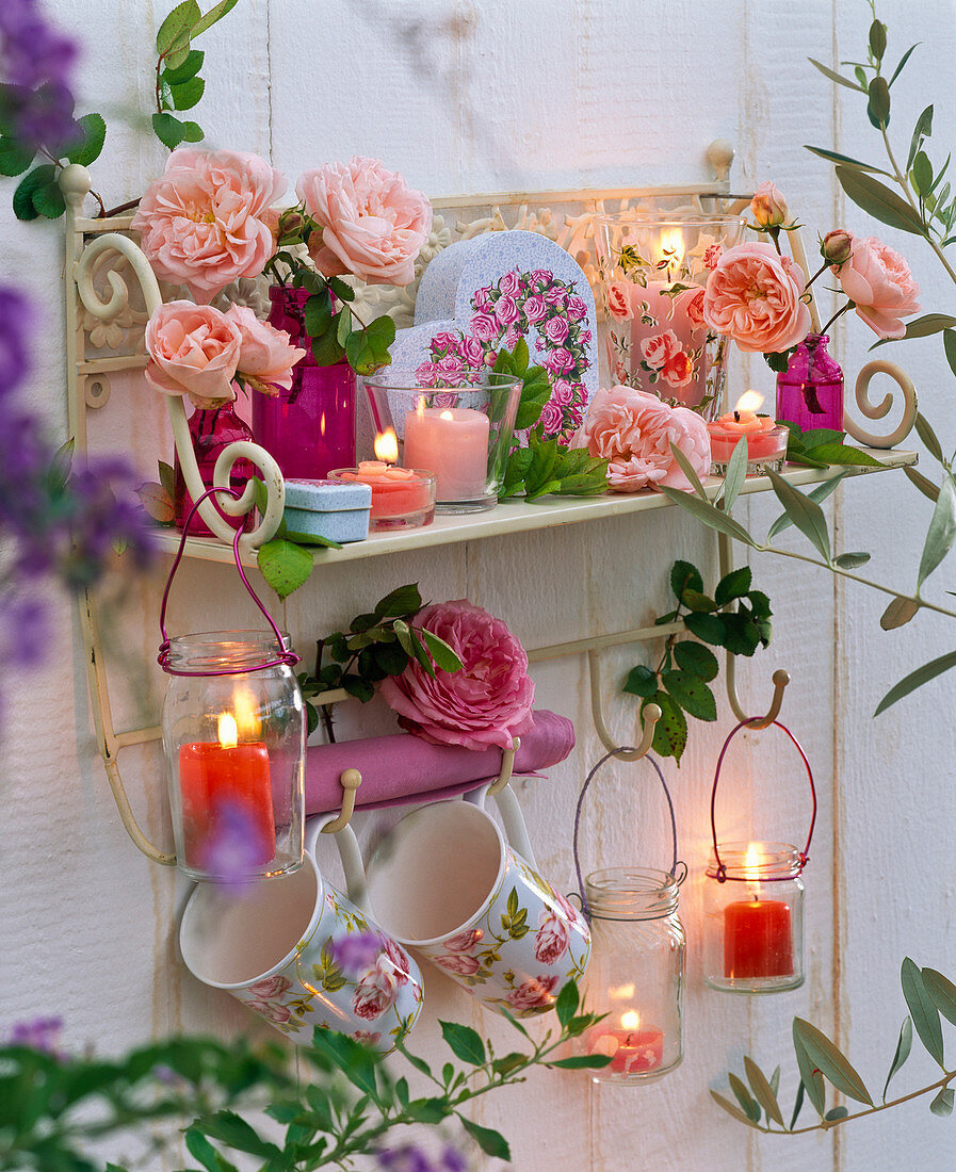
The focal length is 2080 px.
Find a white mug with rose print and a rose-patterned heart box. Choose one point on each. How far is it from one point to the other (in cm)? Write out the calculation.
White mug with rose print: pixel (304, 954), depth ≈ 102.6 cm
Rose-patterned heart box: pixel (501, 315), depth ≈ 110.2 cm
Difference across the image ≈ 34.0 cm
Depth difference = 110.2 - 102.6 = 7.6 cm
Total distance = √(difference across the image² + depth difference²) = √(34.0² + 7.6²) = 34.8 cm
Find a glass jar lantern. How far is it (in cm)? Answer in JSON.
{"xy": [232, 747], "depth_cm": 96.3}
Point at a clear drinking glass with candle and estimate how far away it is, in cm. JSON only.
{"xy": [633, 973], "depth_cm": 121.5}
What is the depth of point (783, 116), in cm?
130.3
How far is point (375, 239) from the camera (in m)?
0.979
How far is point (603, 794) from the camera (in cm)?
125.2
